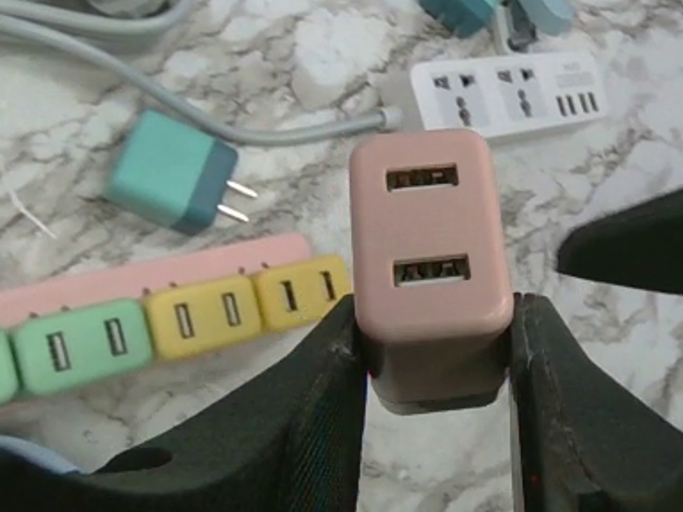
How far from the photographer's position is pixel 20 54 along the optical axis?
1.171 feet

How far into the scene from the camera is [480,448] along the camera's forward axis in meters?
0.434

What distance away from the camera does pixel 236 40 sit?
40.7cm

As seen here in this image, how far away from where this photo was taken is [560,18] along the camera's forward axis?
456 millimetres

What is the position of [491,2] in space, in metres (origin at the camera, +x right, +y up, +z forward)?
(0.092, 0.157, 0.463)

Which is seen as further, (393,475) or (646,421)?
(393,475)

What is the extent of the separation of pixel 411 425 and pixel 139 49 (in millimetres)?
231

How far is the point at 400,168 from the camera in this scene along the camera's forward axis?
0.136 meters

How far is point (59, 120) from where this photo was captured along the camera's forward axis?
36.0 cm

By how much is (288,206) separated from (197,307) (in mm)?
118

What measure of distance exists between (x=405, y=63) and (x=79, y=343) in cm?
26.2

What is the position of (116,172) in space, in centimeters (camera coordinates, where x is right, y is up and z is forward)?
(-9.2, 3.6, 34.3)

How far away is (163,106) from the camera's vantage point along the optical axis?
0.382 m

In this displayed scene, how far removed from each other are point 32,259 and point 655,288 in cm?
25.1

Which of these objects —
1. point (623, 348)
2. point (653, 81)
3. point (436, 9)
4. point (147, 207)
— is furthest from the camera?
point (653, 81)

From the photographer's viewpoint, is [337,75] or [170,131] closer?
[170,131]

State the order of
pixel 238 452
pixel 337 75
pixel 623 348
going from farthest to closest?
pixel 623 348
pixel 337 75
pixel 238 452

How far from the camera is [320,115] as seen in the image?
1.388ft

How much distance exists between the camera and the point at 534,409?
0.090m

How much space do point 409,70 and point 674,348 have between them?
0.284 meters

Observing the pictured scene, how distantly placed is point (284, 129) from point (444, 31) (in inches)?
5.37

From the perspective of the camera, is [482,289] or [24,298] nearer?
[482,289]

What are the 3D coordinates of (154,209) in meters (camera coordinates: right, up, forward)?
(-0.079, 0.021, 0.352)
